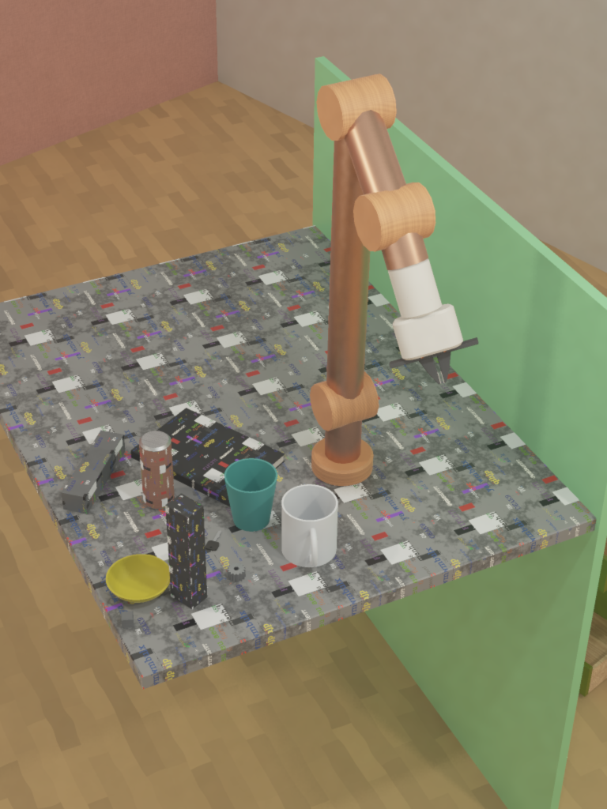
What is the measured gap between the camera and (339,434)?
255.2 cm

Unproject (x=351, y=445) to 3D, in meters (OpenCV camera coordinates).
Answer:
(0.082, 0.069, 2.568)

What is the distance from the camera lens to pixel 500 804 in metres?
3.191

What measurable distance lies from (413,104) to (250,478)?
2.951 m

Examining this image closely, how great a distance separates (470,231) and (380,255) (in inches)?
15.27

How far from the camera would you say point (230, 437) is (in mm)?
2673

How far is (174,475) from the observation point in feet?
8.536

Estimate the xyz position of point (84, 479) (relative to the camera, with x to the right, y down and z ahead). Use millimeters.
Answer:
(-369, 128, 2543)

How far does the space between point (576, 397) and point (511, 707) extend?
0.825 m

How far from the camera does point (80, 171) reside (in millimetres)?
5362

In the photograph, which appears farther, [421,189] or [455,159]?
[455,159]

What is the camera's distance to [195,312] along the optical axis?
301.6 centimetres

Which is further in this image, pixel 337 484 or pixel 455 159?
pixel 455 159

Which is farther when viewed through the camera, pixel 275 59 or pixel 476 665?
pixel 275 59

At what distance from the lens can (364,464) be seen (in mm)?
2588

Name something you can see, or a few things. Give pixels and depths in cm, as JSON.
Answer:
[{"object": "block", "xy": [127, 619], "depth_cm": 231.4}, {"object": "box", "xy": [93, 472], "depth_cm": 256.0}]

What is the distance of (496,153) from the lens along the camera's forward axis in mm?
4998

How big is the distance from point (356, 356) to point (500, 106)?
2.658 m
